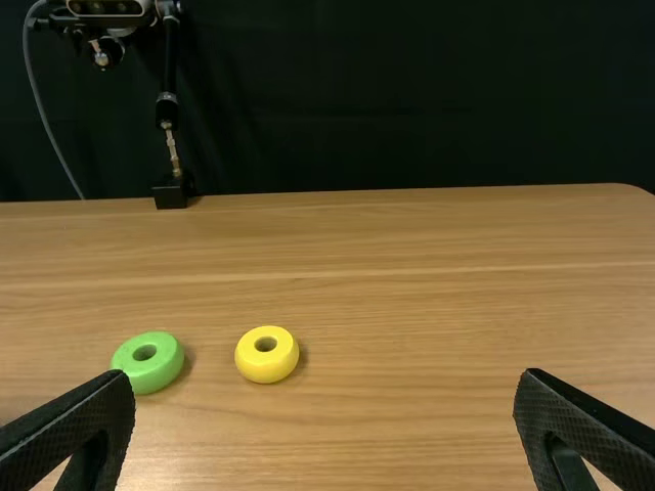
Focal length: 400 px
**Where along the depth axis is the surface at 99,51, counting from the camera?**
48.2 centimeters

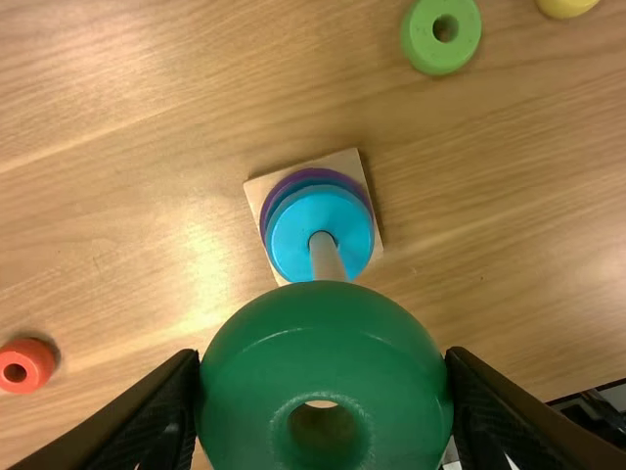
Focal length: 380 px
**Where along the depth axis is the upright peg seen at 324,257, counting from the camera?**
18.5 centimeters

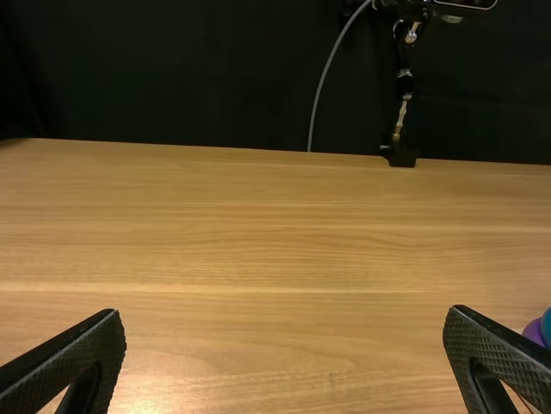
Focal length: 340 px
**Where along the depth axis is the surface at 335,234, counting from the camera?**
39.8 centimeters

